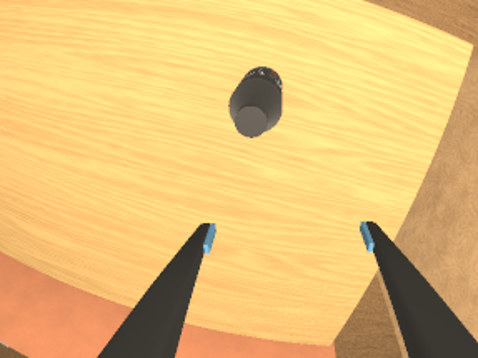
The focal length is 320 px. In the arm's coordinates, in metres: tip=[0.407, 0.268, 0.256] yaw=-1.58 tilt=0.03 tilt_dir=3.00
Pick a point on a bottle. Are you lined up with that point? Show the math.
Bottle: at (260, 95)
Going straight down, the gripper lands at: (284, 92)
Offset right in the picture ≈ -0.023 m
Offset up in the picture ≈ 0.027 m
Picture right, in the arm's axes = (cos(yaw), sin(yaw)) = (cos(-1.58), sin(-1.58)) = (-0.009, -1.000)
Picture up, in the arm's axes = (-sin(yaw), cos(yaw)) = (1.000, -0.009)
Move = offset right × picture right + offset up × picture up = -0.023 × (-0.009, -1.000) + 0.027 × (1.000, -0.009) = (0.027, 0.023) m
New position = tip + move = (0.407, 0.268) + (0.027, 0.023) = (0.434, 0.291) m
Length of the move = √(0.027² + 0.023²) = 0.035 m
Lined up (within 0.02 m)? 0.035 ≥ 0.02, so no
